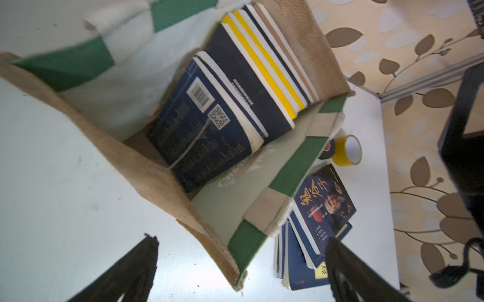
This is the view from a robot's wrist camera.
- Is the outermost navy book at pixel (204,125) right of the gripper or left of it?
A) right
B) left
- B
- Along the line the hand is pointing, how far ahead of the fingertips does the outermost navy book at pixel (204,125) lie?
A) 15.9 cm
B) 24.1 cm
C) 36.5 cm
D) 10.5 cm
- A
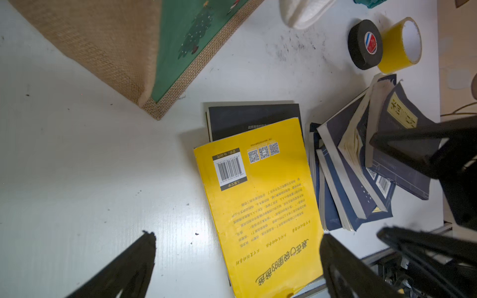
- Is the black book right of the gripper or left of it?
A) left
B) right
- B
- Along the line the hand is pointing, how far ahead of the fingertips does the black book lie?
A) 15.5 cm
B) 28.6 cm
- A
